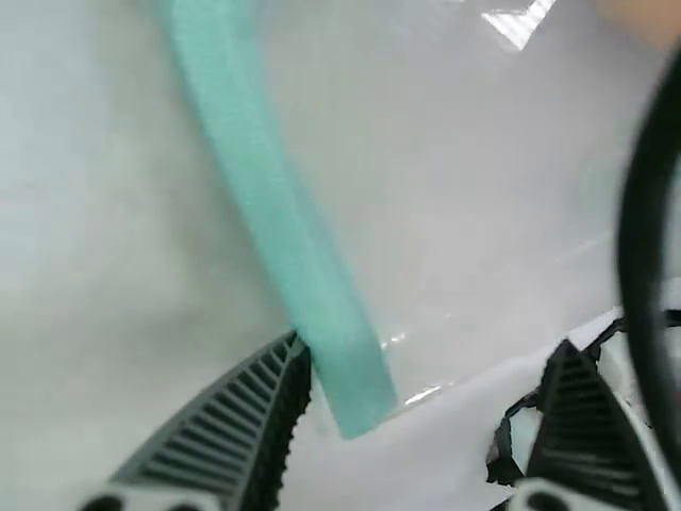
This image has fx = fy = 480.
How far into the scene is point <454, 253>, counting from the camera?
16.0 centimeters.
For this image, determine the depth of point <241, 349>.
14.4 centimeters.
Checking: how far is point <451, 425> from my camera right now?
25.1 centimeters.
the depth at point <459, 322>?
18.8 centimeters.
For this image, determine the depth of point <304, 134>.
11.0 centimeters.
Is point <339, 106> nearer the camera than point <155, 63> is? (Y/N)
N.
